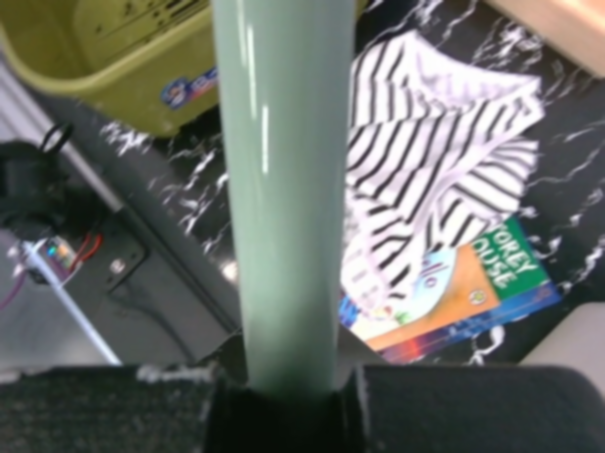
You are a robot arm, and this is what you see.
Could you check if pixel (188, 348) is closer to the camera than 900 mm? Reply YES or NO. YES.
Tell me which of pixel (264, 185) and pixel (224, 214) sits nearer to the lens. pixel (264, 185)
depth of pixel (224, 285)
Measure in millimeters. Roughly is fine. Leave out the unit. 466
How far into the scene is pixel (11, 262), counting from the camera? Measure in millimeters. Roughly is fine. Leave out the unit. 507
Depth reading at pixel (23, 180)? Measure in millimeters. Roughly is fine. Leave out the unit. 370
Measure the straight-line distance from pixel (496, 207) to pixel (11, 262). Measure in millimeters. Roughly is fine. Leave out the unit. 569
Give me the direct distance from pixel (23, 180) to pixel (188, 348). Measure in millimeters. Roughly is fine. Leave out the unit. 237
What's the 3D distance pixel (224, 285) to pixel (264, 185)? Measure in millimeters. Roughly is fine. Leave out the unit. 428
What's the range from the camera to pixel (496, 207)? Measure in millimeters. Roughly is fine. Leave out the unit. 380
